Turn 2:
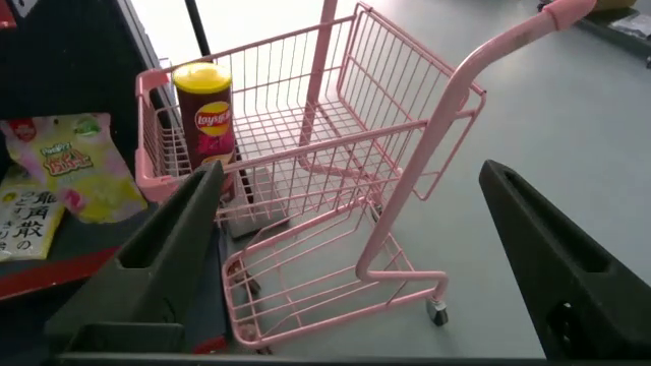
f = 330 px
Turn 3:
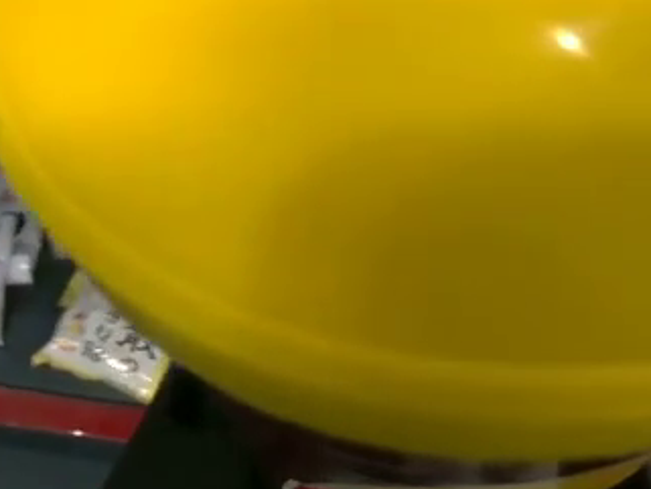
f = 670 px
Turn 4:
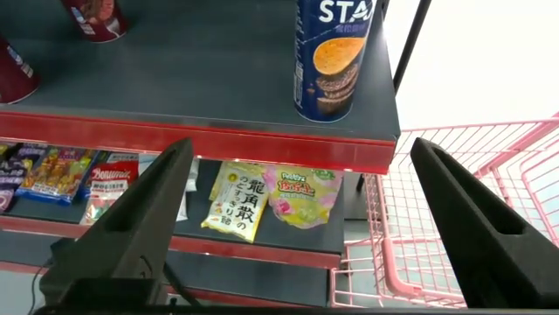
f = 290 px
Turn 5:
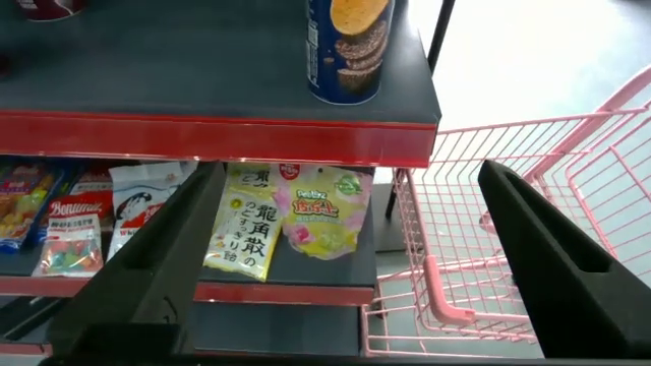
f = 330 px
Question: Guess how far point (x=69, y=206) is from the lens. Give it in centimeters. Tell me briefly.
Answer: Judging by eye, point (x=69, y=206) is 66.2 centimetres from the camera.

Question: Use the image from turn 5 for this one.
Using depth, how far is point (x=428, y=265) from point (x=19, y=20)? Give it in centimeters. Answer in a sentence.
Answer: A string stretched from point (x=428, y=265) to point (x=19, y=20) would measure 55.8 centimetres.

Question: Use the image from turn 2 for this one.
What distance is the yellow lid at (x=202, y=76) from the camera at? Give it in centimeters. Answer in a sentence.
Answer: In camera coordinates, the yellow lid at (x=202, y=76) has a depth of 40.0 centimetres.

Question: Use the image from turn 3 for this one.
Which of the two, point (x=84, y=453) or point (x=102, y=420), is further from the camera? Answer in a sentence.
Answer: When point (x=84, y=453) and point (x=102, y=420) are compared by camera distance, the farther is point (x=84, y=453).

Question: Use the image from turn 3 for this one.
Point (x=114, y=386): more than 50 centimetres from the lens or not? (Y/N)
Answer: Y

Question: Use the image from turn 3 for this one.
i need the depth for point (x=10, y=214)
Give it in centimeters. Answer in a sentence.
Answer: The estimated depth of point (x=10, y=214) from the camera is 75.9 centimetres.

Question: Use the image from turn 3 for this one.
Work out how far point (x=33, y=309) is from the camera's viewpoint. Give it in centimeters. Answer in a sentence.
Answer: Relative to the camera, point (x=33, y=309) sits at a depth of 74.2 centimetres.

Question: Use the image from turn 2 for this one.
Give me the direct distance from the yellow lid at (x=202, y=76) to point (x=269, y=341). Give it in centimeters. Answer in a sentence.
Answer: The straight-line distance between the yellow lid at (x=202, y=76) and point (x=269, y=341) is 73.0 centimetres.

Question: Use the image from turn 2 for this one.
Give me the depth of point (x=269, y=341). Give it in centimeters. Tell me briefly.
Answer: Point (x=269, y=341) has a depth from the camera of 88.0 centimetres.

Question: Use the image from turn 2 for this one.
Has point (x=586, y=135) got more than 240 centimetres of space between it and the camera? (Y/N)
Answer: N

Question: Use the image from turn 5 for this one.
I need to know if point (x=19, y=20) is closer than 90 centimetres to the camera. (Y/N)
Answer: Y

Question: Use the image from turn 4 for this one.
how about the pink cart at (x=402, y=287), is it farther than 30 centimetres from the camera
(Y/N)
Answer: Y

